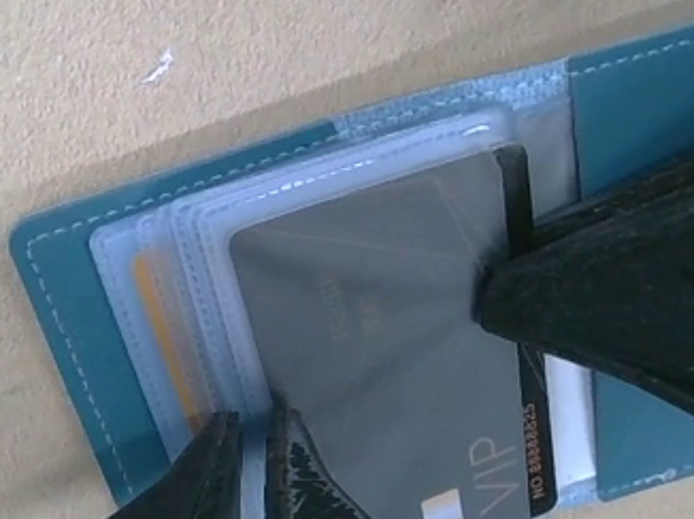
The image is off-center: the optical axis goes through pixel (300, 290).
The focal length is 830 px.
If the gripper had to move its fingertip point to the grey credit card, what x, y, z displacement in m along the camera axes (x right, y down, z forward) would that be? (0.032, -0.002, 0.013)
